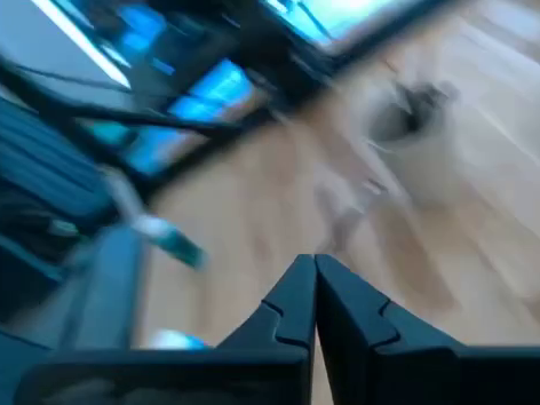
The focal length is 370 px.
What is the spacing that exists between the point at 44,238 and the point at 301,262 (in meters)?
0.850

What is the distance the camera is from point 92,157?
0.668 meters

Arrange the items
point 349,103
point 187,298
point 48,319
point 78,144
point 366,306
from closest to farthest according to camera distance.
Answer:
point 366,306 < point 187,298 < point 349,103 < point 78,144 < point 48,319

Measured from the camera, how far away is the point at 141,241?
68.3cm

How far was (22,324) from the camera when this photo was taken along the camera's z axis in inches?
100.27

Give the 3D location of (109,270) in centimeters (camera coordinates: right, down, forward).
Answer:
(-29.3, 12.4, 68.2)

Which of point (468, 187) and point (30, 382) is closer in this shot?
point (30, 382)

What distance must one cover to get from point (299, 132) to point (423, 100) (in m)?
0.284

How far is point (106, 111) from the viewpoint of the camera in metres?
0.633

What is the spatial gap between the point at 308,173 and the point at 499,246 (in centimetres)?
27.4

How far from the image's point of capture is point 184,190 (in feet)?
2.322

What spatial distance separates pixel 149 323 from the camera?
1.752 feet

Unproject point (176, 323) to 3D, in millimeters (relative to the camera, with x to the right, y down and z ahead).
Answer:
(-125, 163, 503)

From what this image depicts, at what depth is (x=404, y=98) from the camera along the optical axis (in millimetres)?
361

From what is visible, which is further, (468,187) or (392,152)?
(468,187)

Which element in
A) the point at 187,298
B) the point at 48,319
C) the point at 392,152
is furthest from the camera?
the point at 48,319

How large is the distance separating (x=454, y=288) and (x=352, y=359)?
30.6 centimetres

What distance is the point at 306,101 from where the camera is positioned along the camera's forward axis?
2.160 feet

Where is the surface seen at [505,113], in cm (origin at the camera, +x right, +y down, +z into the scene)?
(26.8, -10.1, 40.8)

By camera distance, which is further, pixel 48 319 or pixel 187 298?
pixel 48 319

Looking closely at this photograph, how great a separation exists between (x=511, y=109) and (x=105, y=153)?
629 millimetres

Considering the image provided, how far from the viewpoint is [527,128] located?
38.1cm

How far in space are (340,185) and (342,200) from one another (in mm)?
27
